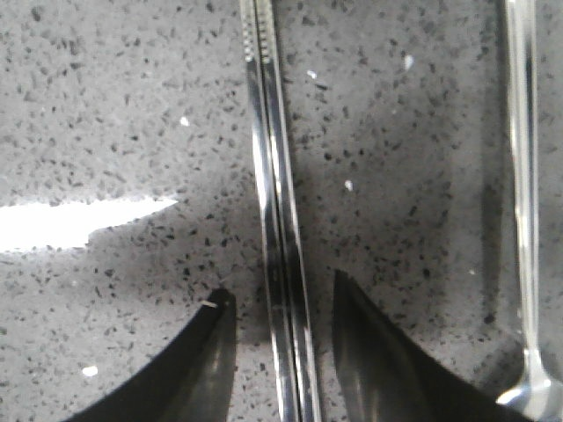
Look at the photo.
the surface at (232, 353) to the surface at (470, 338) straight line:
81 millimeters
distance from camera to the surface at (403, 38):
118 millimeters
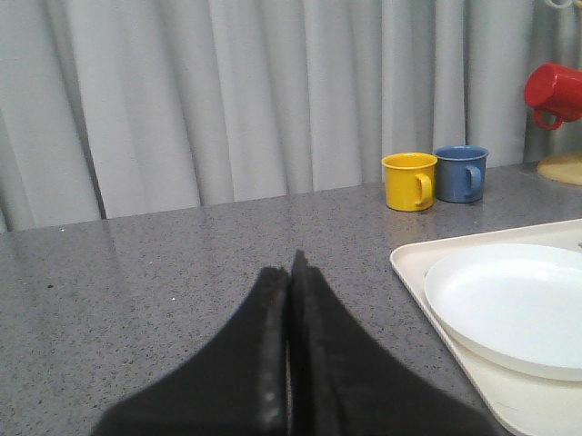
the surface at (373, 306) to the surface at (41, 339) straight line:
325 millimeters
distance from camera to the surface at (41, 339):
438 millimeters
